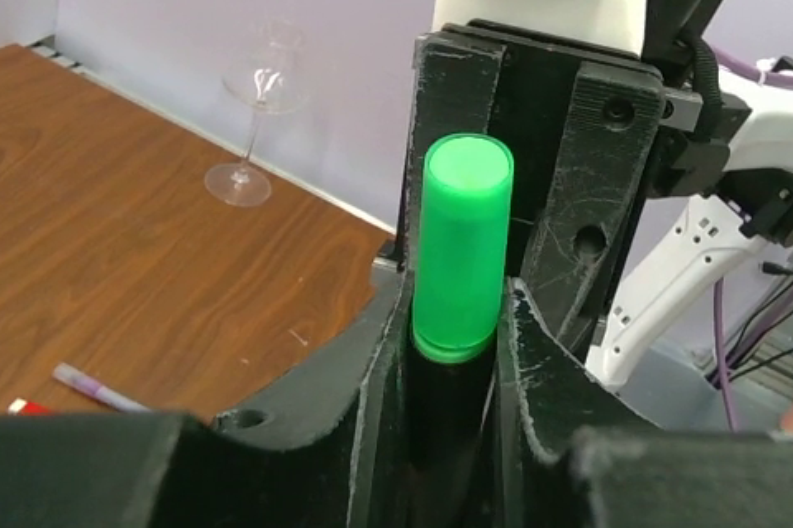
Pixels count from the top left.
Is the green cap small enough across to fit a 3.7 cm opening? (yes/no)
yes
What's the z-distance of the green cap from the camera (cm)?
10.7 cm
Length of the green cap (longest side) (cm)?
4.3 cm
